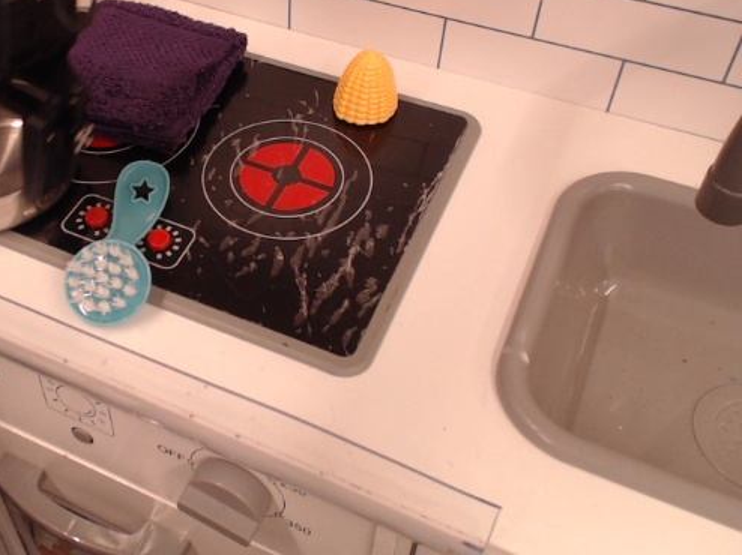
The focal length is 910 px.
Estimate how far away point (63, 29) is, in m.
0.42
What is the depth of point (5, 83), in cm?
42.8
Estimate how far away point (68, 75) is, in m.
0.41
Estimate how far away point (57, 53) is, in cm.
42.1
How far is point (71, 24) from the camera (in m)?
0.43
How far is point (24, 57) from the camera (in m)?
0.41
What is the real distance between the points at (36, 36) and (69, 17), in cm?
2.1
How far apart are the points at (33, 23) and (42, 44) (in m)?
0.01
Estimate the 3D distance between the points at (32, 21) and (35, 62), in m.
0.02
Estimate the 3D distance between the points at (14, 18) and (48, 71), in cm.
2.8
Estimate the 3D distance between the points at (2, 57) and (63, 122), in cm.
3.8
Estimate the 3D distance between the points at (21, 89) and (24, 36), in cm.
3.1
